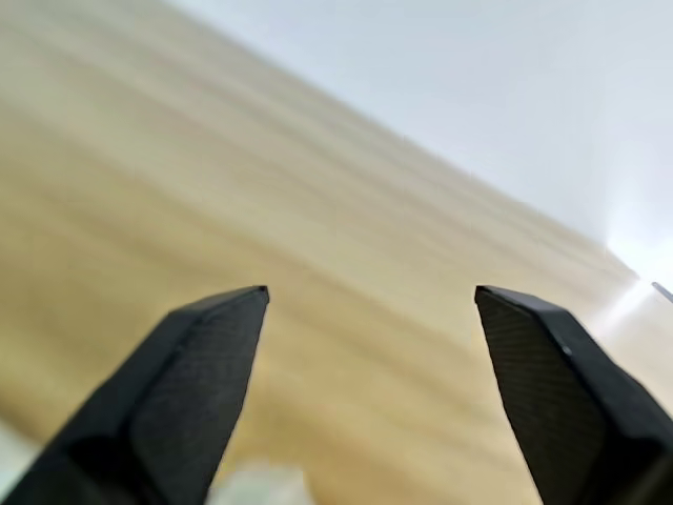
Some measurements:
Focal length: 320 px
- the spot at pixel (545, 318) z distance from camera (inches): 2.7
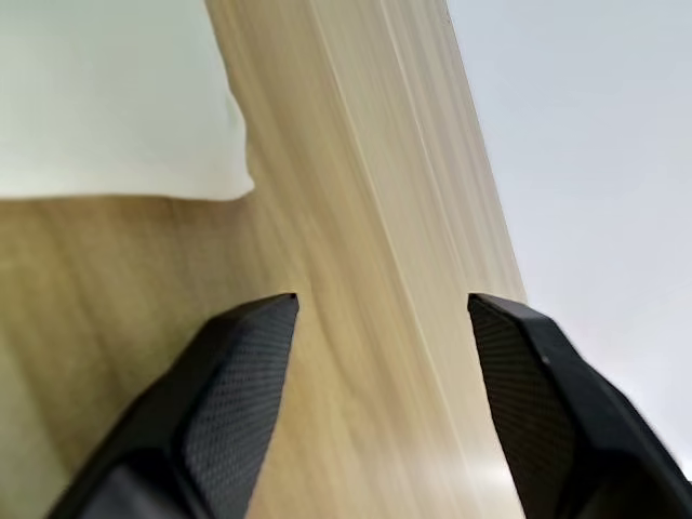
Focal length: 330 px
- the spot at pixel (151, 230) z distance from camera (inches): 3.3
